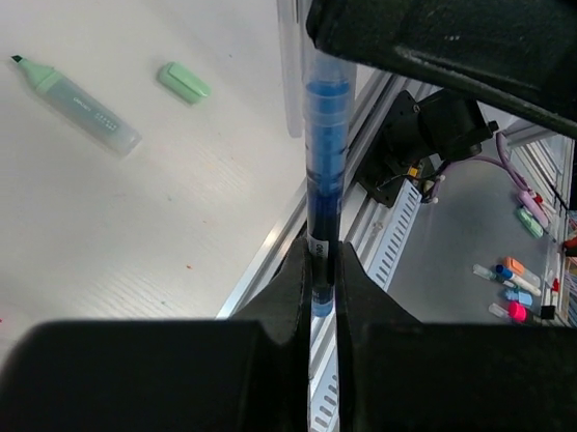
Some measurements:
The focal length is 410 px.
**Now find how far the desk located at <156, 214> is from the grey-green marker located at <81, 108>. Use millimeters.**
Around 102 mm.

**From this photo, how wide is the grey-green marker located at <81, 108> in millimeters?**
Around 25 mm.

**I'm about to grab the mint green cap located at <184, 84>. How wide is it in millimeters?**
Around 24 mm.

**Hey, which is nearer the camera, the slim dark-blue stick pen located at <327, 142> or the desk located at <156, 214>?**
The slim dark-blue stick pen.

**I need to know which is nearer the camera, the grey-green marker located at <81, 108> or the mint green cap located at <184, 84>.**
The grey-green marker.

